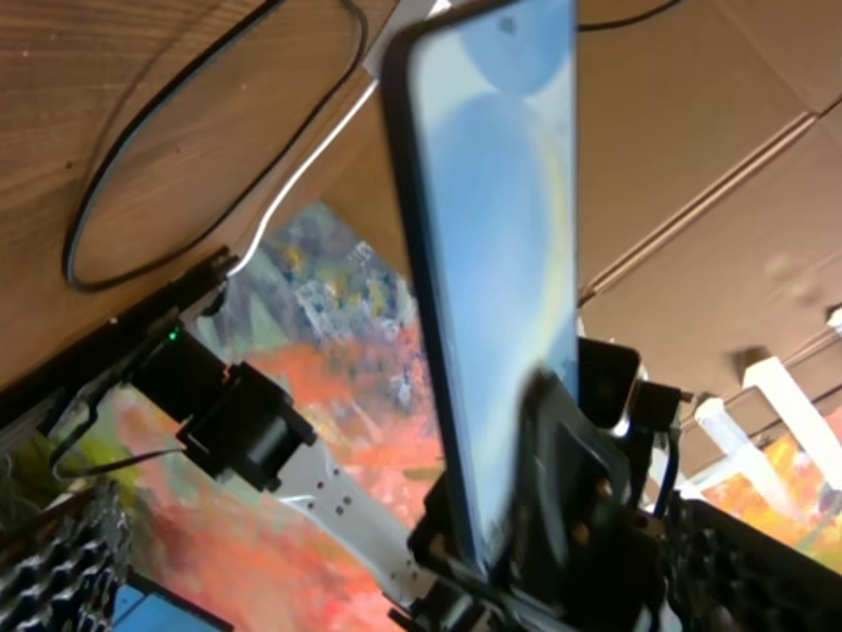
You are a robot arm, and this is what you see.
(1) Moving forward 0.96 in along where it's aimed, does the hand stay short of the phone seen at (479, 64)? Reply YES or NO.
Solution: YES
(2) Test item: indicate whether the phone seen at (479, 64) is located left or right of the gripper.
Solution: Right, as far as I can tell.
